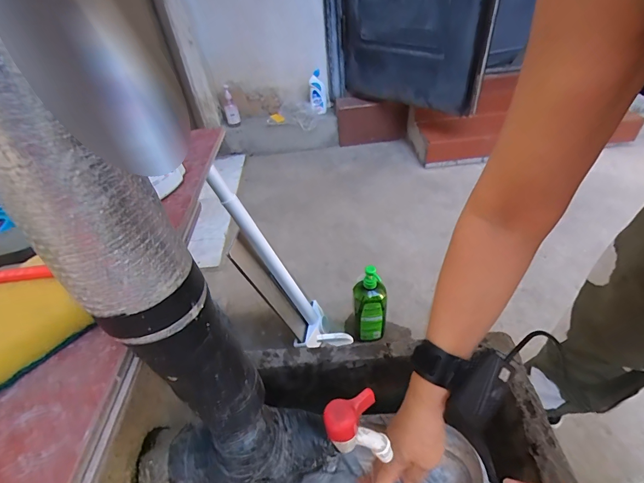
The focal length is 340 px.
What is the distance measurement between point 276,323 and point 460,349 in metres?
0.862

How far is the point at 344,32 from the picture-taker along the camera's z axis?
1.899 metres

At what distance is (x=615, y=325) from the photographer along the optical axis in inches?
22.03

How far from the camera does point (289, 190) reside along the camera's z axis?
181.4 centimetres

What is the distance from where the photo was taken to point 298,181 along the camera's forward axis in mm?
1869

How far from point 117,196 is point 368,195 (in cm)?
157.5

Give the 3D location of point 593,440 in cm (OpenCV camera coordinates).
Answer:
(64.0, 46.9, 80.0)

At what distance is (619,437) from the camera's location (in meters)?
0.802

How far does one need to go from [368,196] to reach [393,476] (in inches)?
54.91

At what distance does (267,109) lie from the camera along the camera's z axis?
214.4cm

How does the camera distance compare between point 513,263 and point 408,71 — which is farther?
point 408,71

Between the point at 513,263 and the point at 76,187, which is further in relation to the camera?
the point at 513,263

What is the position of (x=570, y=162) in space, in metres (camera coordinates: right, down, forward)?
(0.201, -0.063, 0.274)

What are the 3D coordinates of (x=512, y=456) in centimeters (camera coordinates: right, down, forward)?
(27.7, 31.3, 49.4)

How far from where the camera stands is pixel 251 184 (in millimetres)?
1814

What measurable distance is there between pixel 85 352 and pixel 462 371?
1.071ft

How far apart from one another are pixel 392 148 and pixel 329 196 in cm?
55.0

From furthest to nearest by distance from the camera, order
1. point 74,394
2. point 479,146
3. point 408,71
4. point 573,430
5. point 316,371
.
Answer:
point 479,146, point 408,71, point 573,430, point 316,371, point 74,394

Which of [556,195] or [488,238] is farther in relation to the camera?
[488,238]

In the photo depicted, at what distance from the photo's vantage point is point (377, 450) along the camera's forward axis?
1.078ft

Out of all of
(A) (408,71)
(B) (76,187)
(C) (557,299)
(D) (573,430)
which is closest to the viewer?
(B) (76,187)

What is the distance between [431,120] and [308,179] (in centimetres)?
77.7

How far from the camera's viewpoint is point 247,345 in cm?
105.7
